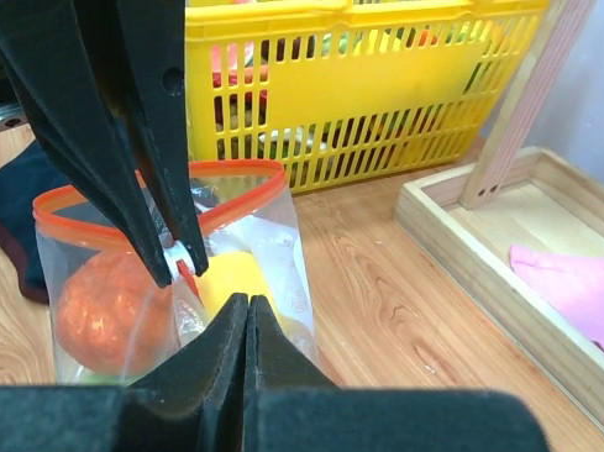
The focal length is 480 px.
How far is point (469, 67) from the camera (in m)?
0.54
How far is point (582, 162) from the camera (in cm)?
63.1
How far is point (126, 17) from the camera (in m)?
0.13
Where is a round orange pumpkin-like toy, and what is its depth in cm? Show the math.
Pixel: (109, 297)
Endpoints: (114, 252), (114, 374)
Apparent span = 374 - 252 = 122 px
Physical span ≈ 5.9 cm
Depth = focal length · physical span / apparent span = 480 · 5.9 / 122 = 23.2 cm
